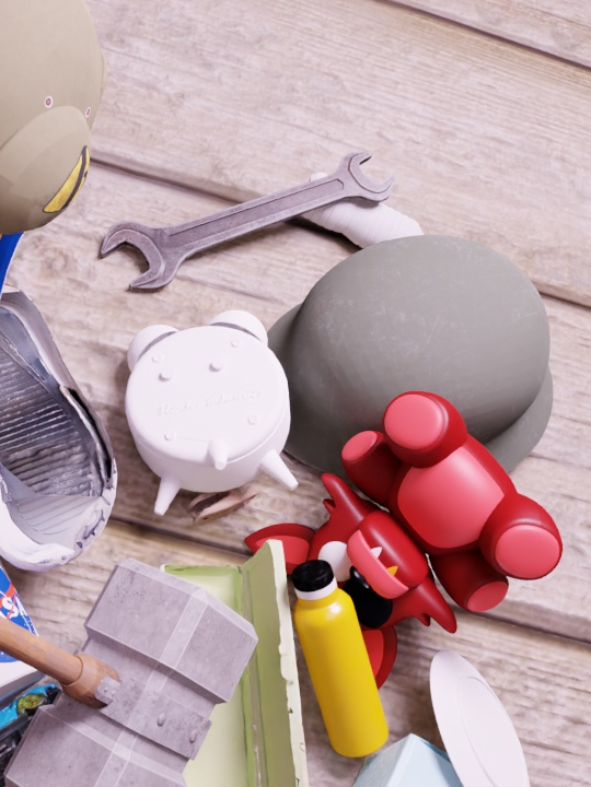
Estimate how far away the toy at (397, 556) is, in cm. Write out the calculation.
Opposite edges: (372, 674), (549, 513)
Actual span ≈ 17.5 cm
Apparent span = √((549 − 372)² + (674 − 513)²) = 239 px
Focal length ≈ 1000 px
Distance = focal length × actual span ÷ apparent span = 1000 × 17.5 ÷ 239 = 73.2 cm
